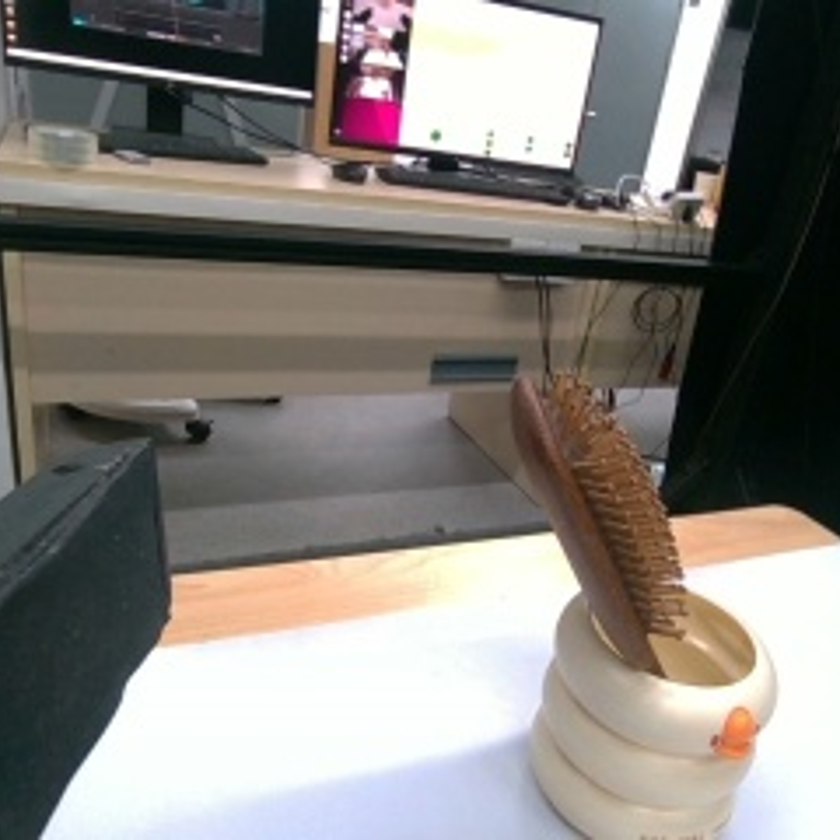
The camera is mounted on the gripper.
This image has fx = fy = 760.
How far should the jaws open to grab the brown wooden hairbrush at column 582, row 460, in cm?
Around 4.0 cm.
